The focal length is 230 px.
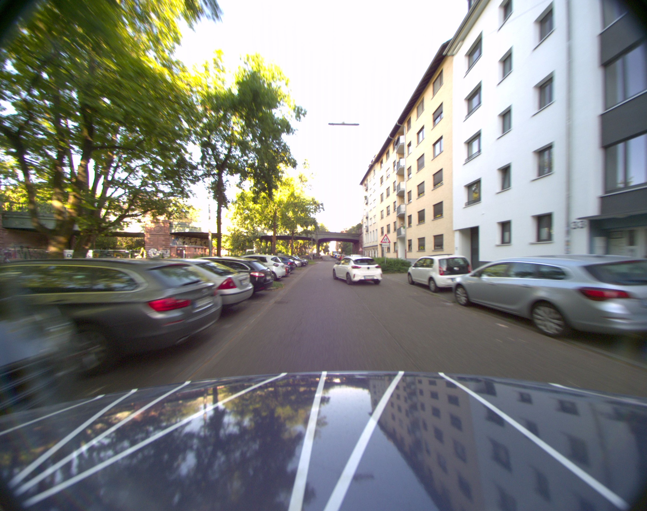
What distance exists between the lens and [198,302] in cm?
365

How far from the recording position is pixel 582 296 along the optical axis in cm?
372

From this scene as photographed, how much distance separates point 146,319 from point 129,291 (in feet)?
1.49

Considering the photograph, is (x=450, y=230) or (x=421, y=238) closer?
(x=450, y=230)

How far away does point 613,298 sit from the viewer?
3.47m

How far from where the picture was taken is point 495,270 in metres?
5.80

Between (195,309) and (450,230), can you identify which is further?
(450,230)

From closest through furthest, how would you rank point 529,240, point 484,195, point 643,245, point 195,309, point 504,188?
1. point 195,309
2. point 643,245
3. point 529,240
4. point 504,188
5. point 484,195

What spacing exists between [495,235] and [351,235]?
42164mm

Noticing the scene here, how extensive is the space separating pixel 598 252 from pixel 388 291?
7546 mm

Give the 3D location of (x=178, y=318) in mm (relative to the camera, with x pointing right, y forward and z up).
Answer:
(-2105, 3276, -862)

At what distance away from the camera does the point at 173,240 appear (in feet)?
115

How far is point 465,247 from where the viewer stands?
650 inches

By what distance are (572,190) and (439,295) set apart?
21.2 ft

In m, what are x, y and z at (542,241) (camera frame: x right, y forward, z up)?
(10.09, 10.51, 0.78)

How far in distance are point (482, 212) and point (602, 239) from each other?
19.5 feet

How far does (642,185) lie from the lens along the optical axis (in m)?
8.42

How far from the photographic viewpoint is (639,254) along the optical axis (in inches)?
296

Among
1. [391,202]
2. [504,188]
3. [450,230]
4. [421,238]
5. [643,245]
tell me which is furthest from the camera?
[391,202]

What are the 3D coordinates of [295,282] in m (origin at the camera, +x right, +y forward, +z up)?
(-1.82, 14.01, -1.48)

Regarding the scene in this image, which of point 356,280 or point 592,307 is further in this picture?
point 356,280

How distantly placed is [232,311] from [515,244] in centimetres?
1345

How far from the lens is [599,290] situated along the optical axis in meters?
3.59
